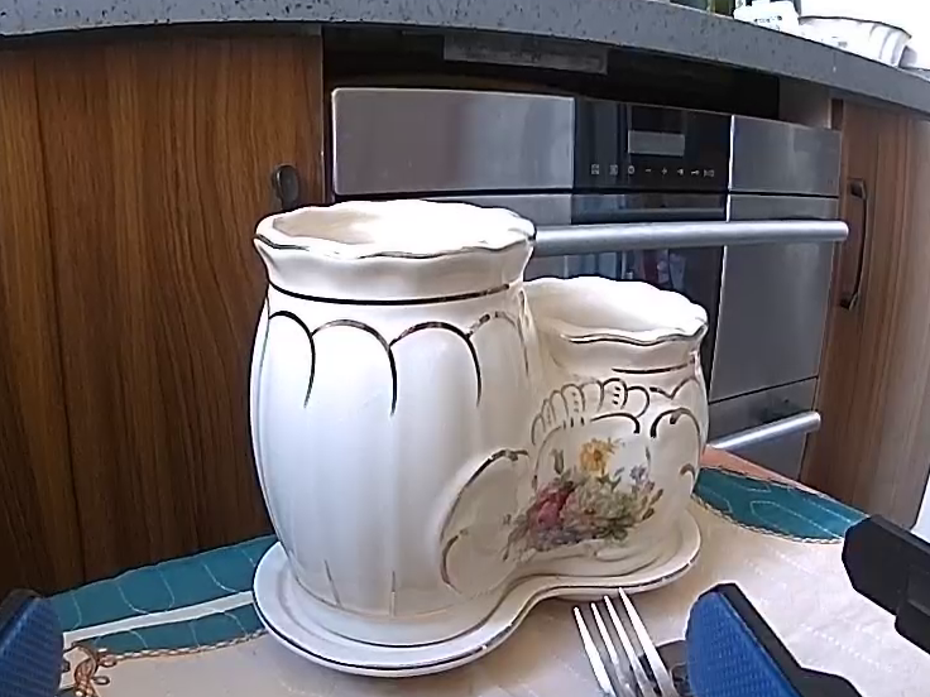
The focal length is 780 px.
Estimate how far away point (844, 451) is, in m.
0.892
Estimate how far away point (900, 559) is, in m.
0.131
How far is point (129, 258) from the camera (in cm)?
47.2
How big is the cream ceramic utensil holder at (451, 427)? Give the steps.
Real span ≈ 15.1 cm
Opposite edges: (476, 658), (480, 207)
Span in pixels = √((480 − 476)² + (658 − 207)²) = 451 px
